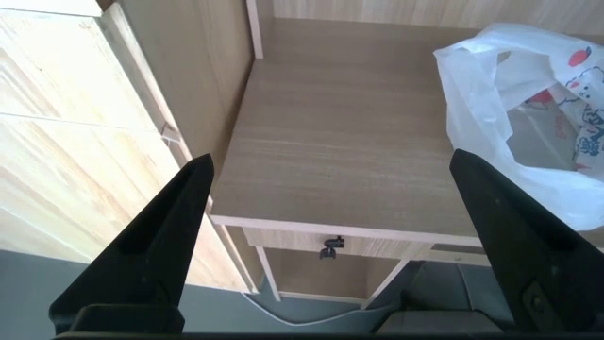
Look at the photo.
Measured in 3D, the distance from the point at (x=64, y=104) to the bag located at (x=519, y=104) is 646 mm.
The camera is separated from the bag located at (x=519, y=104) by 521 mm.
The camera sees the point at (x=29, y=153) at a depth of 418 mm.
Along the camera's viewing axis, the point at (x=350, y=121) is 498 mm out.
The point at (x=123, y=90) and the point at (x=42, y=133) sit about 170 mm from each other.
